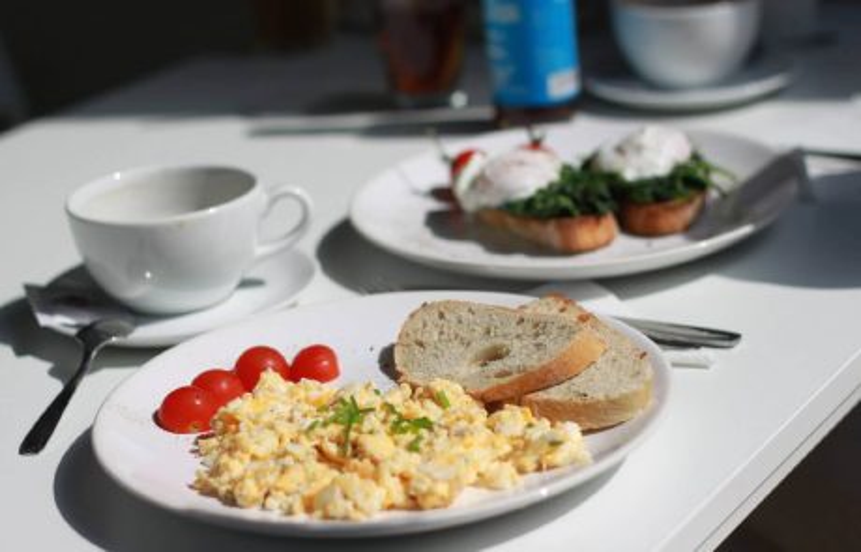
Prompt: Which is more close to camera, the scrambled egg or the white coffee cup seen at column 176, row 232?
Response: The scrambled egg is nearer.

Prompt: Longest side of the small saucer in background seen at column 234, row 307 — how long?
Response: 15.1 centimeters or so.

